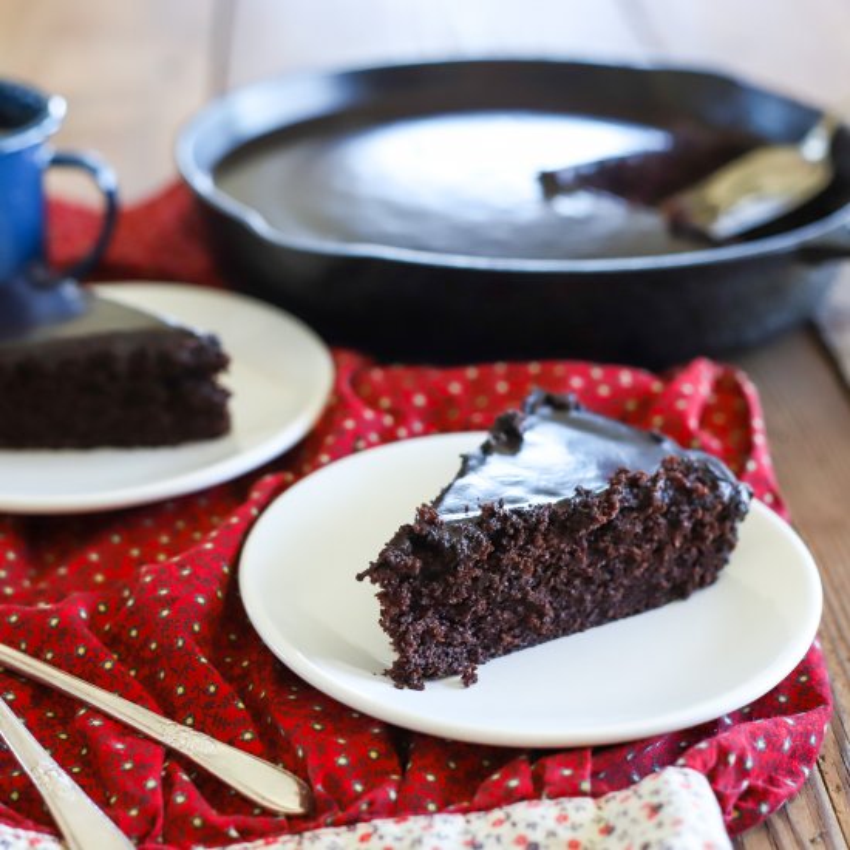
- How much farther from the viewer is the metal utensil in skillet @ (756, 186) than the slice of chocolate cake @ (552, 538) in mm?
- 222 mm
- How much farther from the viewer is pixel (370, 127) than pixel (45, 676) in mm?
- 311 mm
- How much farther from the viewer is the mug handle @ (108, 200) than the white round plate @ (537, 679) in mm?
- 236 mm
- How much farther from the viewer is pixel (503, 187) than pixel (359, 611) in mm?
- 212 mm
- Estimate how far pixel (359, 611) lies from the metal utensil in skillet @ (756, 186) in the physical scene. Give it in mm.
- 318 mm
